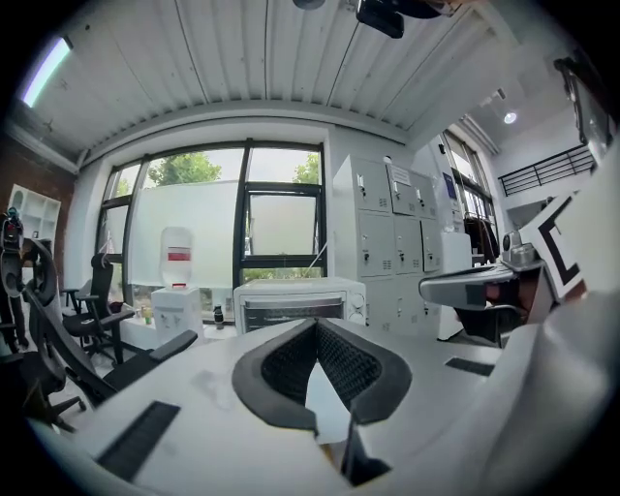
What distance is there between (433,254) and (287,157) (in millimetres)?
1902

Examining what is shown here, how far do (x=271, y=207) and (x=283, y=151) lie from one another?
78.0 centimetres

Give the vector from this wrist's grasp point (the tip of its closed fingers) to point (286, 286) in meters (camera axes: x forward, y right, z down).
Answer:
(0.347, -0.092, 0.071)

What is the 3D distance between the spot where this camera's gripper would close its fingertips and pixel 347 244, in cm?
96.2

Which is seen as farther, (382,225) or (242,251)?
(242,251)

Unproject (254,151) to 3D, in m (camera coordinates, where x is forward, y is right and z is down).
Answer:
(1.587, -0.736, -1.213)

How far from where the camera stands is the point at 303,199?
5.558ft

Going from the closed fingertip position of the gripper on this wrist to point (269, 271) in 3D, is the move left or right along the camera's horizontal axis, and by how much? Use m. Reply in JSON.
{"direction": "left", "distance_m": 0.466}

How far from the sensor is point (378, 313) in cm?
88.3

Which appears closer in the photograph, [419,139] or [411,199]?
[411,199]

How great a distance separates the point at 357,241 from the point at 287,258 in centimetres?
82.9

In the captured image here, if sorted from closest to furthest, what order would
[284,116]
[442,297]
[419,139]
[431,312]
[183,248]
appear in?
[442,297], [183,248], [431,312], [284,116], [419,139]

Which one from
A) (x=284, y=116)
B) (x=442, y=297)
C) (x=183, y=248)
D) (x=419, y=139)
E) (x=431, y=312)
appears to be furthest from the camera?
(x=419, y=139)

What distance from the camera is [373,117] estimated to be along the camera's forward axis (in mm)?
1479

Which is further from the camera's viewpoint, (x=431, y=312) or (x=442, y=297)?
(x=431, y=312)

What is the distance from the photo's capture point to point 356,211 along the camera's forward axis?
0.920m

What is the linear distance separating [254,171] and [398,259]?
5.727ft

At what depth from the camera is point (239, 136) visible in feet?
4.715

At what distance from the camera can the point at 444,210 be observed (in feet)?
5.312

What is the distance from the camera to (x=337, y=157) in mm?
1427

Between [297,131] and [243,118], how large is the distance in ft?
2.129

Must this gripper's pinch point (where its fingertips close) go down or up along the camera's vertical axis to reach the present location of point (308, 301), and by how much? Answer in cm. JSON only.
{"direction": "down", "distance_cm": 10.0}

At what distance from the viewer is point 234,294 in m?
0.394

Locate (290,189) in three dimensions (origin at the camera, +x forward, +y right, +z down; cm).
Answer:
(157.8, -25.3, -65.6)

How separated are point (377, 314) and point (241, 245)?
1.343 m

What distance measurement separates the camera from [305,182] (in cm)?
167.8

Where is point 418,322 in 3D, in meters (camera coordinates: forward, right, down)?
(0.946, 0.840, 0.597)
